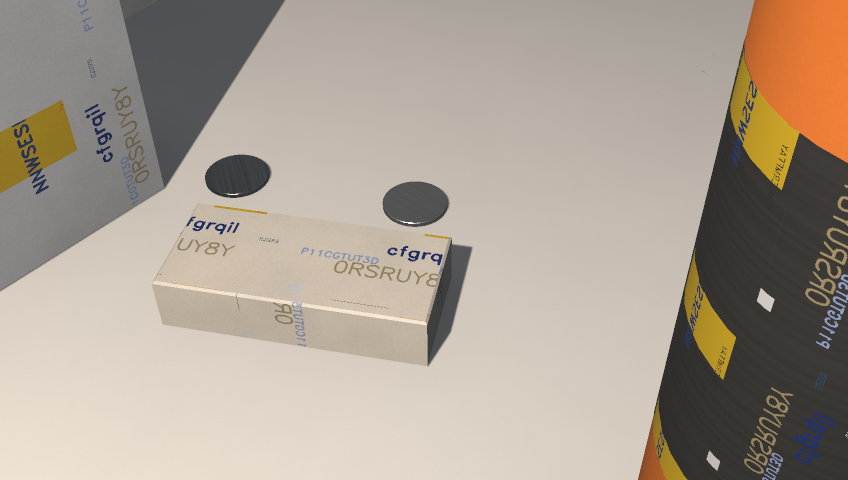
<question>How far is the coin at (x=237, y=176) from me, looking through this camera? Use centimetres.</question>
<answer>38.9 cm</answer>
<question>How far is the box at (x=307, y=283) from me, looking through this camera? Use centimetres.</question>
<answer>31.8 cm</answer>
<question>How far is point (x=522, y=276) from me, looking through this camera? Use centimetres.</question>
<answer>35.0 cm</answer>
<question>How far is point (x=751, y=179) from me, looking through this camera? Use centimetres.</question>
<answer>17.7 cm</answer>
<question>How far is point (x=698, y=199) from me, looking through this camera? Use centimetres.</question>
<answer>38.0 cm</answer>
